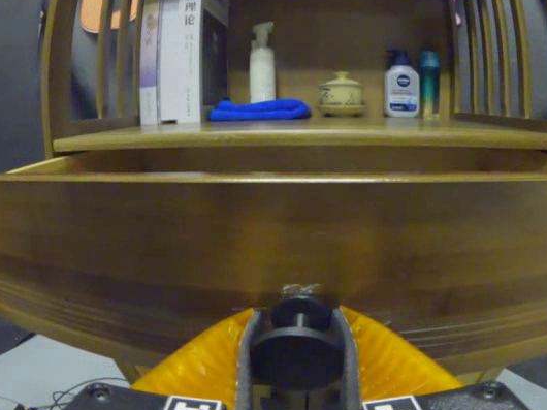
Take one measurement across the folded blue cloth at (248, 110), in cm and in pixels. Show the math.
True size ≈ 14.5 cm
Edge pixels: (210, 111), (309, 109)
Size in pixels = √((309 − 210)² + (111 − 109)²) = 99 px
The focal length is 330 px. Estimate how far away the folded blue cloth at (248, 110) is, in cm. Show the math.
Distance from the camera = focal length × true size / size in pixels = 330 × 14.5 / 99 = 48.3 cm
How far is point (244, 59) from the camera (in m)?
0.590
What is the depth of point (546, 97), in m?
0.758
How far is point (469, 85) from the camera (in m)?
0.517
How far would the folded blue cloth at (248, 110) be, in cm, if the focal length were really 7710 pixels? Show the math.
Distance from the camera = focal length × true size / size in pixels = 7710 × 14.5 / 99 = 1129.2 cm
